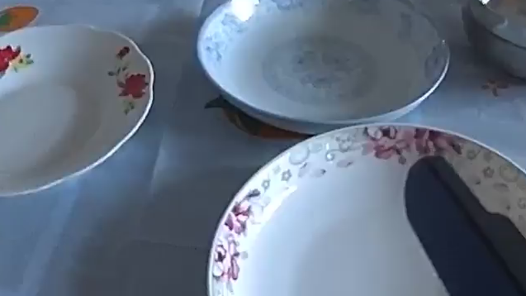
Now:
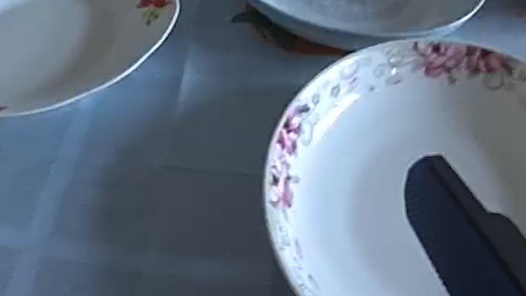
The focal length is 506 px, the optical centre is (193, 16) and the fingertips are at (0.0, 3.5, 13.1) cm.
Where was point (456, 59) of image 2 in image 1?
[405, 141]
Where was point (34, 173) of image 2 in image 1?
[24, 243]
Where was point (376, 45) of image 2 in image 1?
[329, 131]
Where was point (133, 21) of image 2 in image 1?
[114, 109]
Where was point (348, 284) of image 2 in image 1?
out of view
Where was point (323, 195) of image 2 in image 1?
[269, 269]
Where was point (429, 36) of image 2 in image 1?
[381, 121]
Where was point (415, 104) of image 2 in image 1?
[364, 185]
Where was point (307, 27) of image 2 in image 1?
[267, 115]
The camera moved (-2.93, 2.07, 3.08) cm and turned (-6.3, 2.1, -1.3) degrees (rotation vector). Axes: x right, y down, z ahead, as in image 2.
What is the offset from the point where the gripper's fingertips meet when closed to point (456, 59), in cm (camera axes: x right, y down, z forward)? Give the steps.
Match in image 1: (405, 141)
Lens distortion: too large to triangulate
Estimated depth ~ 23.6 cm
Right of the camera ~ 13.6 cm
Down from the camera ~ 2.2 cm
Offset = (right, down, depth) - fingertips = (13.6, 2.2, 23.6) - (0.0, 3.5, 13.1) = (13.6, -1.3, 10.5) cm
Would closing now pinch that exact spot? no
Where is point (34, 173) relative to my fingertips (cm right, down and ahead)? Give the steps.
Match in image 1: (24, 243)
Lens distortion: too large to triangulate
Estimated depth ~ 22.6 cm
Right of the camera ~ -7.6 cm
Down from the camera ~ 7.5 cm
Offset = (right, down, depth) - fingertips = (-7.6, 7.5, 22.6) - (0.0, 3.5, 13.1) = (-7.6, 4.0, 9.5) cm
Would closing now pinch that exact spot? no
